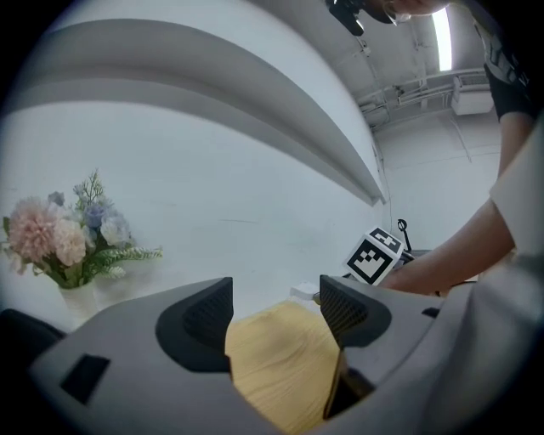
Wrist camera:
<question>Check: point column 264, row 237 nearer than 94 cm to camera?</question>
<answer>yes</answer>
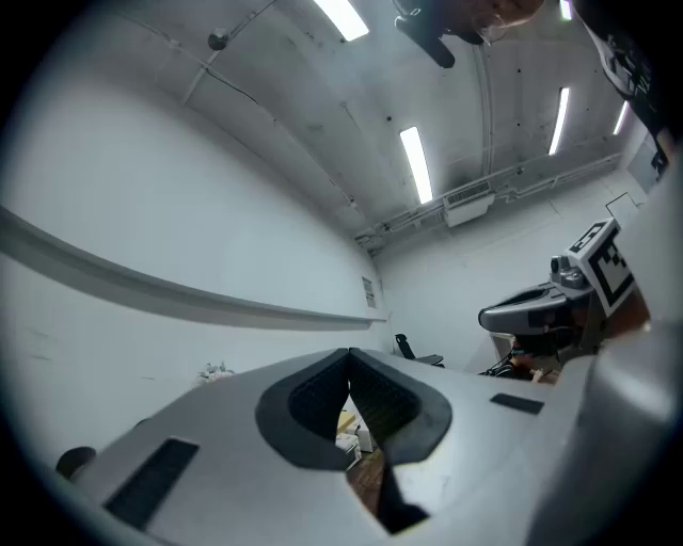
<question>Check: point column 386, row 317 nearer than 100 cm to camera?</question>
<answer>no</answer>
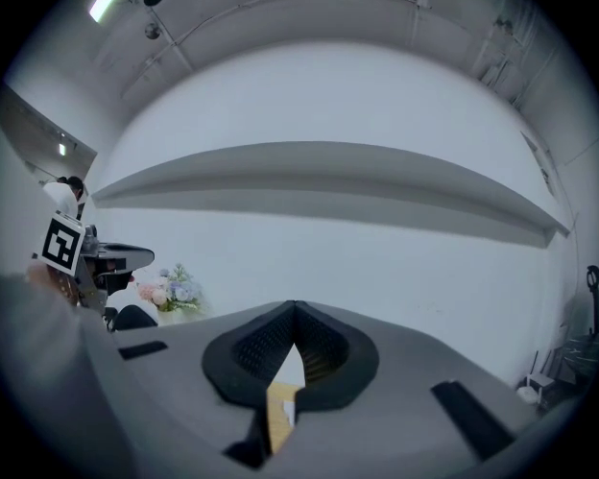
<question>Check: point column 305, row 274 nearer than 22 cm to camera?</question>
<answer>no</answer>
